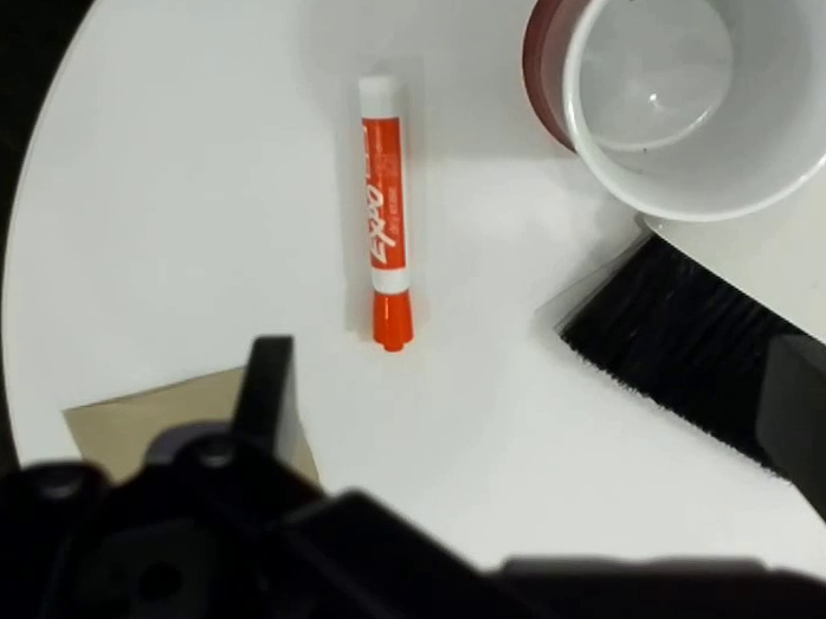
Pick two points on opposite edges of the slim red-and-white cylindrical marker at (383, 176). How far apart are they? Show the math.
Real size ≈ 12.0 cm
Edges: (378, 76), (393, 351)
Apparent size = √((393 - 378)² + (351 - 76)²) = 275 px
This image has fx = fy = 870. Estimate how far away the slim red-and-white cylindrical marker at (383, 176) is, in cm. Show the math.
Distance = focal length · real size / apparent size = 870 · 12.0 / 275 = 38.0 cm
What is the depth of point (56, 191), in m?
0.36
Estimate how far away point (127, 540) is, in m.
0.11
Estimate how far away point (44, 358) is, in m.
0.39
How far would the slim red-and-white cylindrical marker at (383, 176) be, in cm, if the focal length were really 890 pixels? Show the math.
Distance = focal length · real size / apparent size = 890 · 12.0 / 275 = 38.8 cm
